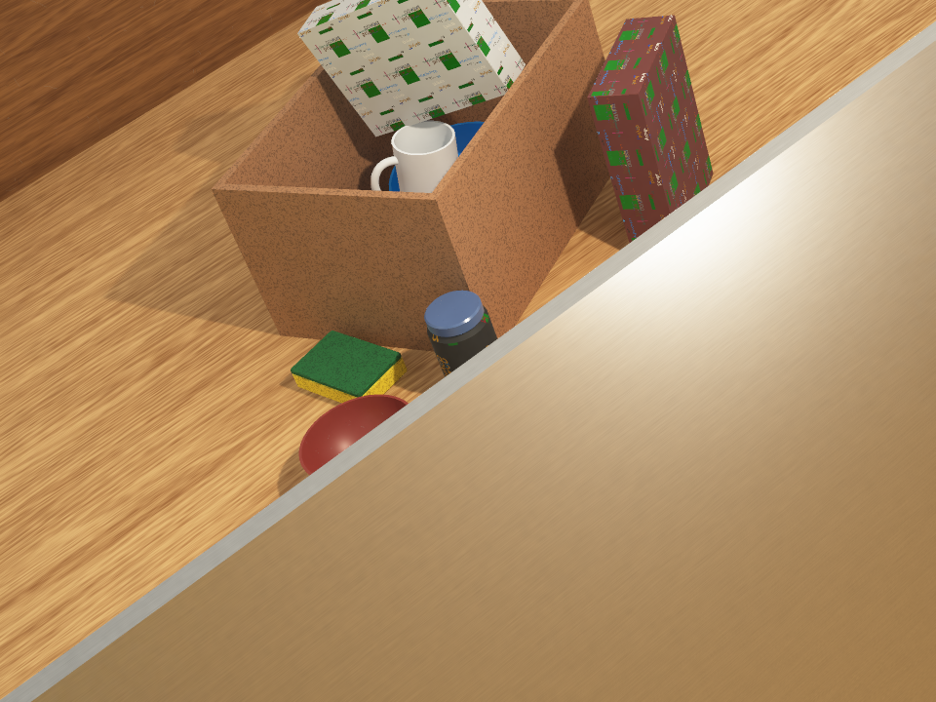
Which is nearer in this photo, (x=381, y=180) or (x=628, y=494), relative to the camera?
(x=628, y=494)

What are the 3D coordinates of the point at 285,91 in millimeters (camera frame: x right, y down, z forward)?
(-273, -388, 2488)

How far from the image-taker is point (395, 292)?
1.85 meters

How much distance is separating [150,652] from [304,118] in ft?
3.26

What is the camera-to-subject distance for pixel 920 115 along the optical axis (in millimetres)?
1391

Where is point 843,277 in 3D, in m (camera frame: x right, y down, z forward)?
(0.319, -0.062, 1.412)

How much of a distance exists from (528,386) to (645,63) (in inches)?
26.44

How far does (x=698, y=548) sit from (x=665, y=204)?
533 mm

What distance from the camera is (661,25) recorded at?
185.7cm

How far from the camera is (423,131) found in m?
2.01

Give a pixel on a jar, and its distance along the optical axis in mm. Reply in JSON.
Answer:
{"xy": [458, 329], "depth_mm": 1748}

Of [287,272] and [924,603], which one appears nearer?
[924,603]

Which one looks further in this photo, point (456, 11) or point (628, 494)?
point (456, 11)

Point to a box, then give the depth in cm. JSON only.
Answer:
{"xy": [411, 57], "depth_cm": 191.4}

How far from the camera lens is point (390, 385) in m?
1.86

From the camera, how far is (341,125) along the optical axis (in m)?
2.06

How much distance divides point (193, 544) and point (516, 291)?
456 millimetres

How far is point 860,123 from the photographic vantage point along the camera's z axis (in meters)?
1.35

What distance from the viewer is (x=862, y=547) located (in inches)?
62.29
